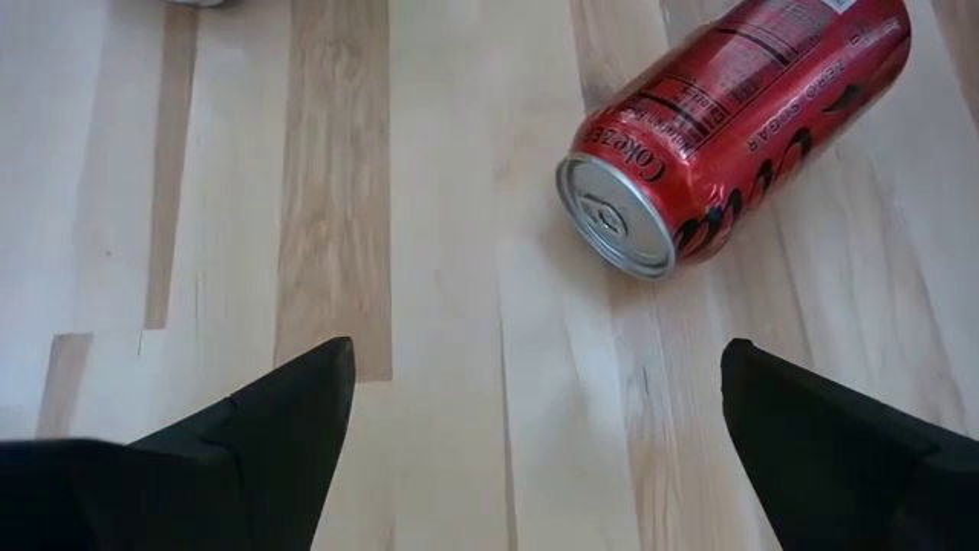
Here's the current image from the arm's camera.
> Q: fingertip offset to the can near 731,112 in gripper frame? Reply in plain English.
Estimate: 61 mm to the right, 50 mm up and 61 mm forward.
